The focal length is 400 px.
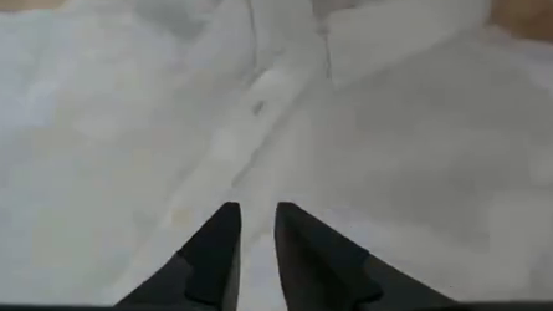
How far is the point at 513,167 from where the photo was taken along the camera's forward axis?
29.3 cm

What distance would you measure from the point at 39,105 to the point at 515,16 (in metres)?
0.42

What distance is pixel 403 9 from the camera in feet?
1.17

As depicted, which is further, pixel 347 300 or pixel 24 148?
pixel 24 148

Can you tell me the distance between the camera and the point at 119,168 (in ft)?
1.04

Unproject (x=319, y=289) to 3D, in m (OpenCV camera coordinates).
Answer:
(0.007, 0.024, 0.073)

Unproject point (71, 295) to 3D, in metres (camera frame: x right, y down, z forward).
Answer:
(-0.148, 0.101, 0.275)

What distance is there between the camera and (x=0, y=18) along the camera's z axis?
402 millimetres

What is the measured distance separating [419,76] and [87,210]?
282mm

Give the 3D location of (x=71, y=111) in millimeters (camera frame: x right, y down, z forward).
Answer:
(-186, -40, 346)

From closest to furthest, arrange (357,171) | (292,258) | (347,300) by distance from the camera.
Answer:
(347,300), (292,258), (357,171)

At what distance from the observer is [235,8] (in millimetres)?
340

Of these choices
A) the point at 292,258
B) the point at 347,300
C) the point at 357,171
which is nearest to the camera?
the point at 347,300

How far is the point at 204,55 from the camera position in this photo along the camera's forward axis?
339mm

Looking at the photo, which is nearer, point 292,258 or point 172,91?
point 292,258

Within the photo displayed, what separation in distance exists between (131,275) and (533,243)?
26.7 centimetres

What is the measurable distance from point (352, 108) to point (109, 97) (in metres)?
0.21

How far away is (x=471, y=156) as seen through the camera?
0.30 m

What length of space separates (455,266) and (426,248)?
0.063ft

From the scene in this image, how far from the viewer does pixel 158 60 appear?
35.6cm

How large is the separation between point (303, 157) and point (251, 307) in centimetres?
11.4

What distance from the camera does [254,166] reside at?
0.31 meters

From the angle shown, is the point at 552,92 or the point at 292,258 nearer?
the point at 292,258
